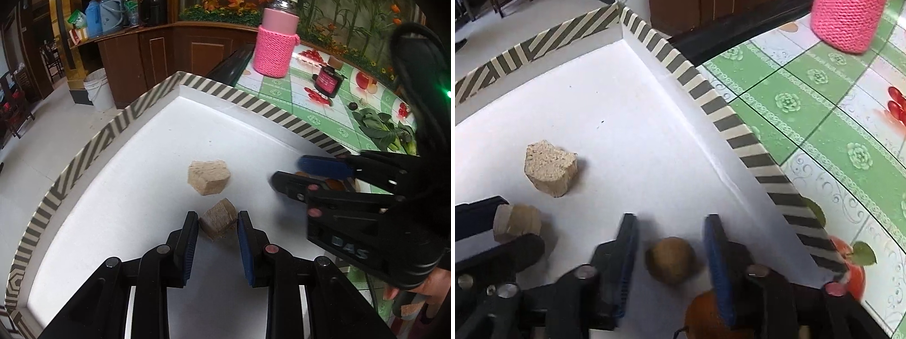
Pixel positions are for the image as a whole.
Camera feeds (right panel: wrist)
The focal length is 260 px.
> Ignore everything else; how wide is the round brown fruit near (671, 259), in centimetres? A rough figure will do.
2 centimetres
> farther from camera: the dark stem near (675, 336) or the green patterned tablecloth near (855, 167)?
The green patterned tablecloth
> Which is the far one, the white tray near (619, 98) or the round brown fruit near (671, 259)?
The white tray
